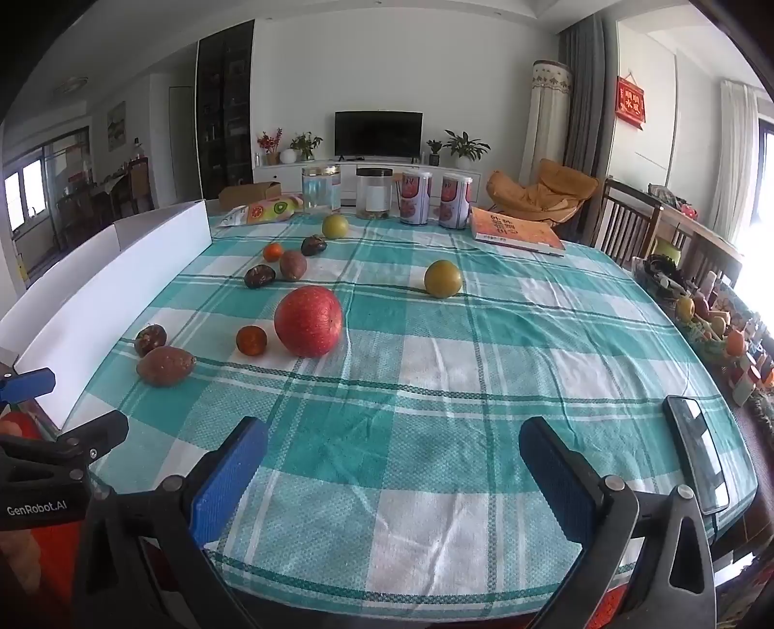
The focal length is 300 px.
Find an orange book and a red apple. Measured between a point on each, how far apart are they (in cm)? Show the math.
Orange book: pixel (490, 228), depth ~ 57.0 cm
Red apple: pixel (307, 317), depth ~ 24.6 cm
Difference across the image ~ 34.4 cm
Depth difference = 57.0 - 24.6 = 32.4 cm
Straight-line distance = sqrt(difference across the image**2 + depth difference**2) = sqrt(34.4**2 + 32.4**2) = 47.3 cm
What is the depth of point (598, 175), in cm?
172.1
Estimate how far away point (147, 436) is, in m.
0.187
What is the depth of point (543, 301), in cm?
39.3
